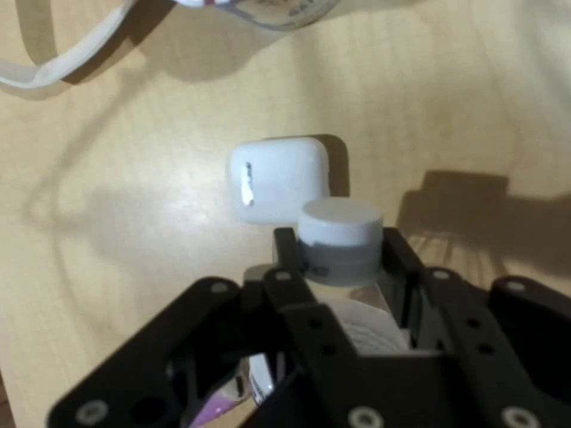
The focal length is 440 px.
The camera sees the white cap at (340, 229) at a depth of 15 cm.
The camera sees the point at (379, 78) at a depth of 22 cm.
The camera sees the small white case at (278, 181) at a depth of 22 cm.
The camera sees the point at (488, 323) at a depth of 10 cm.
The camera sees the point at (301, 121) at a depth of 23 cm.
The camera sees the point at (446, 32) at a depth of 20 cm.
